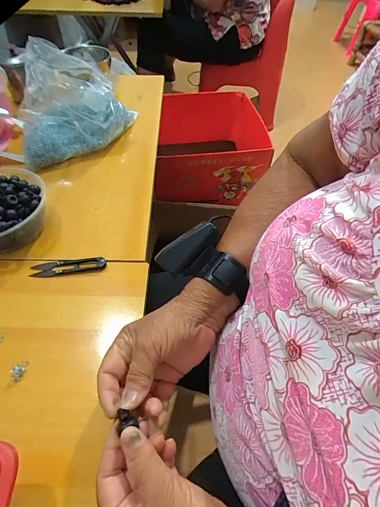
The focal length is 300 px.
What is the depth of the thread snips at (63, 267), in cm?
41.6
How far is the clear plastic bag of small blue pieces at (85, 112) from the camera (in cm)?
53.3
